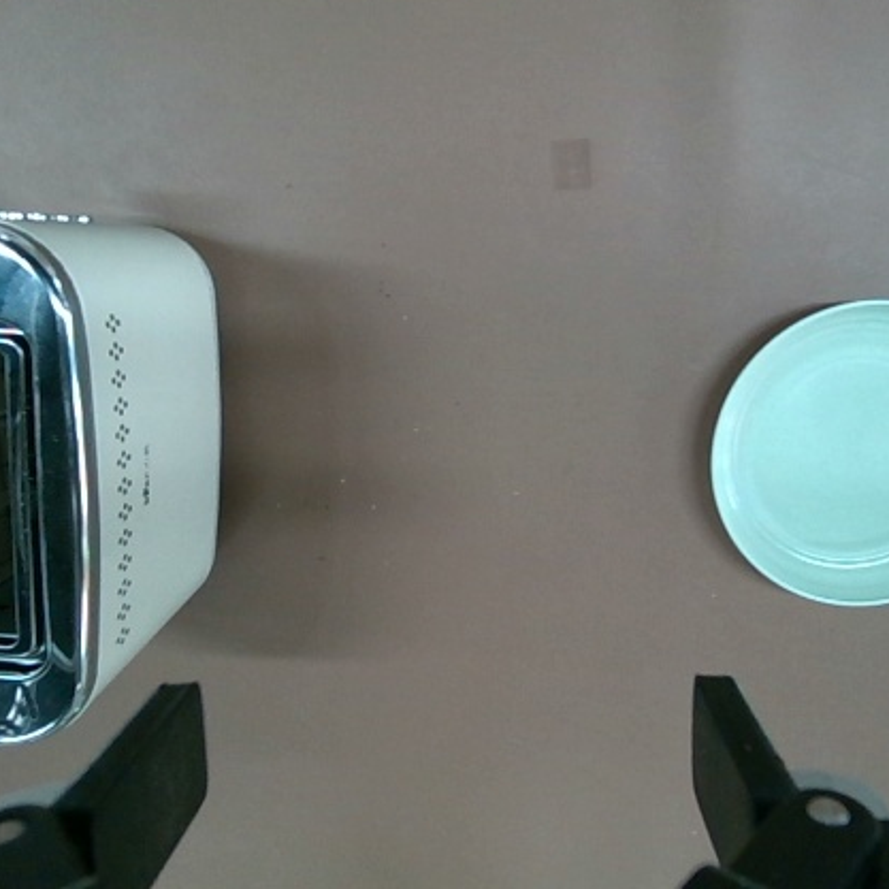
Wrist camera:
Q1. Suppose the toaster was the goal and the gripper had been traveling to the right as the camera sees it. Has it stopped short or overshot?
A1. Overshot.

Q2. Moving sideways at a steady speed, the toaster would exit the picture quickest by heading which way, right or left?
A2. Left.

